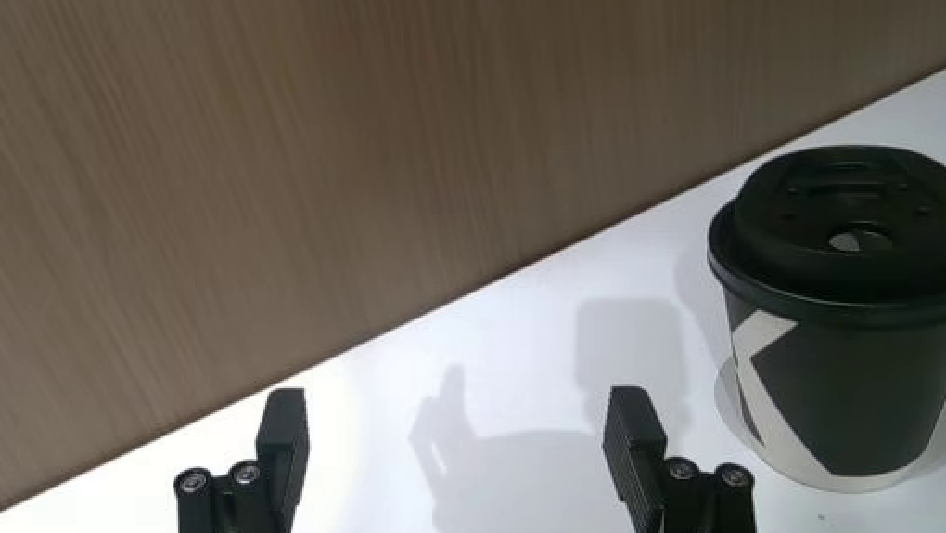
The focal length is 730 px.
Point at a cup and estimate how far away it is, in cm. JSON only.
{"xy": [850, 351], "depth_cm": 22.5}
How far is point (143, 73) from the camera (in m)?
0.320
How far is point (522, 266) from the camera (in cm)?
45.6
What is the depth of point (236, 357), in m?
0.394
